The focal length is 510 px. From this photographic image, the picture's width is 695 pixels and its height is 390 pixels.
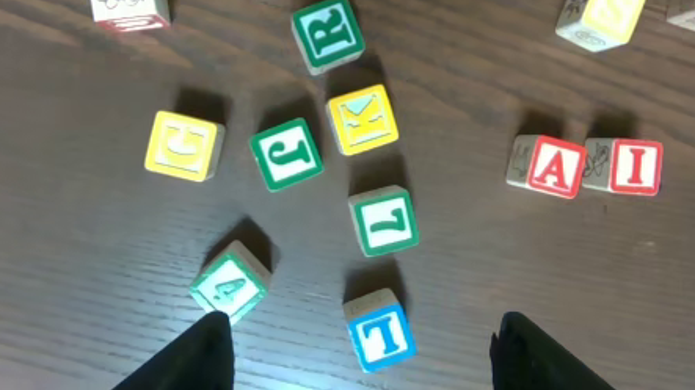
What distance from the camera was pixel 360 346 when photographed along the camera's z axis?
0.892 feet

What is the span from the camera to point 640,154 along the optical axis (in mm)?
274

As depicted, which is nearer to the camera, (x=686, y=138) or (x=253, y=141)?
(x=253, y=141)

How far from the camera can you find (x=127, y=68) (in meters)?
0.27

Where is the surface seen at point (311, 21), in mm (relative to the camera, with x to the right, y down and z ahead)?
(-18, -87, 250)

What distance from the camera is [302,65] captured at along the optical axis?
282mm

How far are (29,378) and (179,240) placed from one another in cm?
11.0

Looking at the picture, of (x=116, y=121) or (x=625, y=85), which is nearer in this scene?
(x=116, y=121)

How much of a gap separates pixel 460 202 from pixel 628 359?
14.8 centimetres

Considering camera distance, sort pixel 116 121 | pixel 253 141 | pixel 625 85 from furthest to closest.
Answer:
pixel 625 85
pixel 116 121
pixel 253 141

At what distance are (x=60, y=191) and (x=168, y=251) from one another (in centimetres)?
6.5

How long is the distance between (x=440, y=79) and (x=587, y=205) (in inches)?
4.69

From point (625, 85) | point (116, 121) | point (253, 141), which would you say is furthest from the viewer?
point (625, 85)

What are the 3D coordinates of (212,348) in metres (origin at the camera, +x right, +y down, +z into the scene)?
(-0.022, 0.025, 0.086)

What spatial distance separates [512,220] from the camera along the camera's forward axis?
302mm

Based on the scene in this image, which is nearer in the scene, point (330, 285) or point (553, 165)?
point (553, 165)

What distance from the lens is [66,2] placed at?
0.27 m

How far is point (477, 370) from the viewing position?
1.019 feet

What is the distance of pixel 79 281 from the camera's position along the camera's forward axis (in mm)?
284

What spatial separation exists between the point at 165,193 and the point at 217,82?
0.221 feet

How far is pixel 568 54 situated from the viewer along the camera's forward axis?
0.966 ft

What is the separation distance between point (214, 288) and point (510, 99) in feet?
0.64

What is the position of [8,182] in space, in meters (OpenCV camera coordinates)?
(-0.181, -0.007, 0.275)
